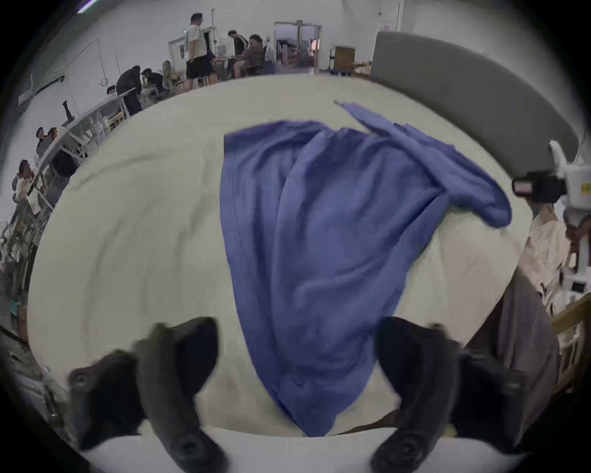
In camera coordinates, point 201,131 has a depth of 0.311m.
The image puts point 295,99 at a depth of 0.416m.
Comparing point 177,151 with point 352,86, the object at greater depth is point 352,86.
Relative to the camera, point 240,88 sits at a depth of 0.603m.
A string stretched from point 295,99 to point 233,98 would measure 0.263m.
